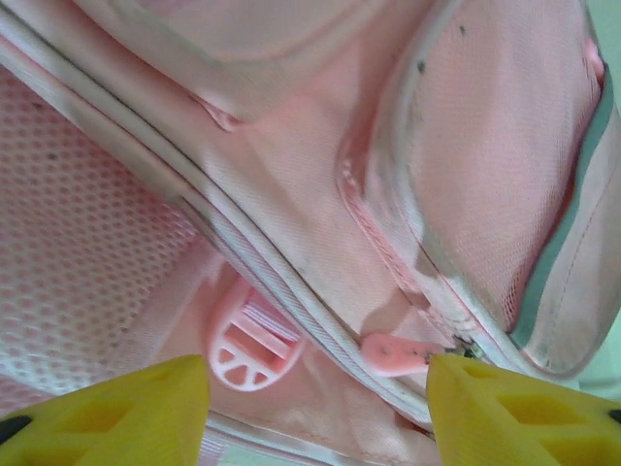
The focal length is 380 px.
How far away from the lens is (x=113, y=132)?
0.272 ft

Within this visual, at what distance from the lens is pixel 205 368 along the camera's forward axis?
0.09 m

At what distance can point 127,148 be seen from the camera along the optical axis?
8.5 centimetres

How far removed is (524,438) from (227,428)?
100 millimetres

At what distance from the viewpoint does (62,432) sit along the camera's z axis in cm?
6.0

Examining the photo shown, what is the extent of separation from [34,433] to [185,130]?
0.06 metres

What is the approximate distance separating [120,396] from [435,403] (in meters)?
0.07

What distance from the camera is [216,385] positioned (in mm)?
122

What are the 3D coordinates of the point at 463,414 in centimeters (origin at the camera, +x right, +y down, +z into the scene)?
(2.9, 3.5, 7.3)

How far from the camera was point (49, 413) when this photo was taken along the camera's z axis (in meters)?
0.07

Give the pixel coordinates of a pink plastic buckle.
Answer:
[247,349]

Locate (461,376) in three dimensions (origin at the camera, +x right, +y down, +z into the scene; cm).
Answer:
(3.0, 2.9, 7.7)

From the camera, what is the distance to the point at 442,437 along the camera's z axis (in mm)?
84

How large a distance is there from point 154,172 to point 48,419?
0.05m

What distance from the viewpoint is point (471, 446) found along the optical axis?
6.9 cm
